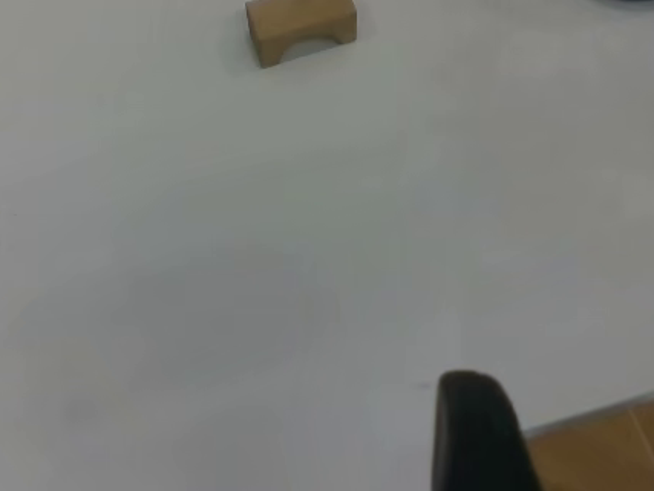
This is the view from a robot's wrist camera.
What depth does the camera see the point at (431, 384) at? (Unit: meters) Round it. Answer in a sentence.
Answer:
The z-distance from the camera to the point at (431, 384) is 0.48 metres.
What depth does the camera see the point at (637, 361) at? (Unit: meters) Round it. Answer in a sentence.
Answer:
The z-distance from the camera to the point at (637, 361) is 0.48 metres.
What depth does the camera see the point at (529, 484) at? (Unit: meters) Round it. Answer in a sentence.
Answer:
The z-distance from the camera to the point at (529, 484) is 0.10 metres.
What depth does the camera see the point at (43, 355) at? (Unit: meters) Round it. Answer in a sentence.
Answer:
The z-distance from the camera to the point at (43, 355) is 0.49 metres.
